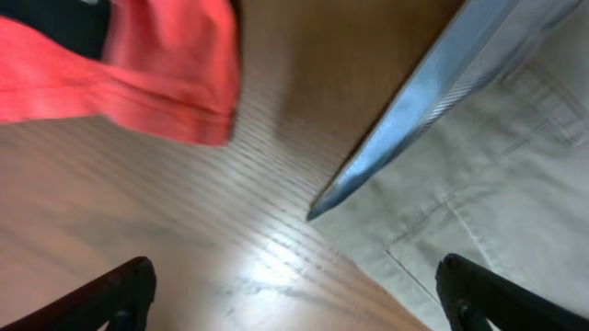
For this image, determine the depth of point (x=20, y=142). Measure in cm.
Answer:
I'd say 18.6 centimetres.
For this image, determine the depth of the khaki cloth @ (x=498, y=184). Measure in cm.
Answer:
I'd say 16.0 centimetres.
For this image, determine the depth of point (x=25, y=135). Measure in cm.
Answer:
I'd say 18.4 centimetres.
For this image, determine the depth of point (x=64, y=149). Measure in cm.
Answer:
I'd say 18.4 centimetres.
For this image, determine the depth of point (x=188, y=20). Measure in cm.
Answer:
I'd say 13.9 centimetres.
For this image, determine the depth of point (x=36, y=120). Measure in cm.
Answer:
I'd say 18.0 centimetres.
